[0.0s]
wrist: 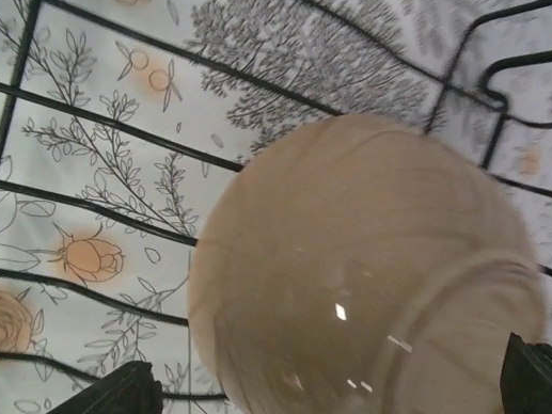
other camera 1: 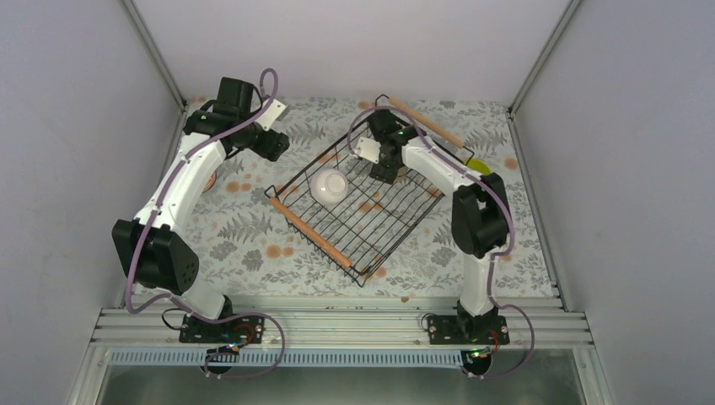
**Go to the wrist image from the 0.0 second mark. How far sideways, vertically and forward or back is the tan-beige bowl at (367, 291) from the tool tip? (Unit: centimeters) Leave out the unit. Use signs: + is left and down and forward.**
-0.9, -1.2, 1.7

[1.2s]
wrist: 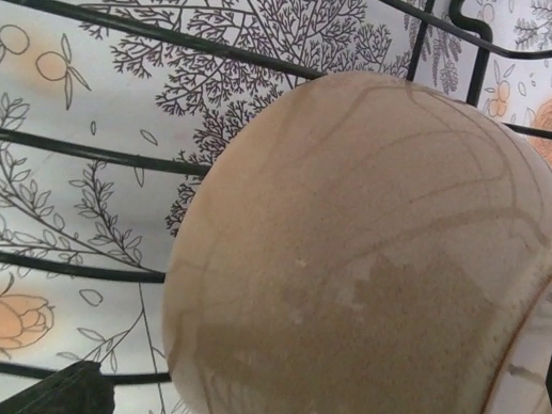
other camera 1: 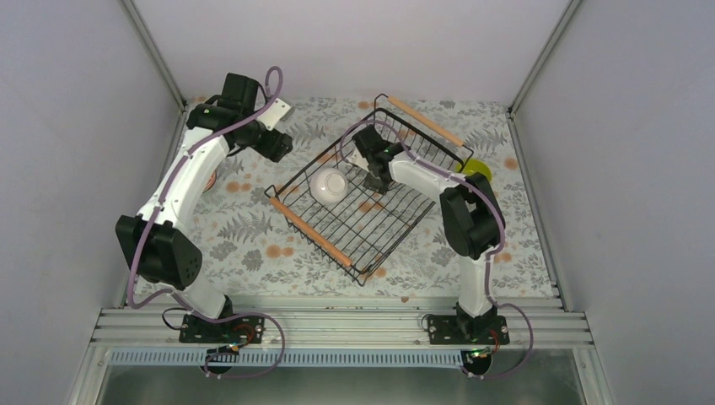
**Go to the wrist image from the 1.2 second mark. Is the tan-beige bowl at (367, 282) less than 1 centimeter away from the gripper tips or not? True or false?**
false

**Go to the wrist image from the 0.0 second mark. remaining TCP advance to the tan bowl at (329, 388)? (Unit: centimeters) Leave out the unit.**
1.0

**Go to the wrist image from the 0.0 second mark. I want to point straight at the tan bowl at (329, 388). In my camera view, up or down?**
down

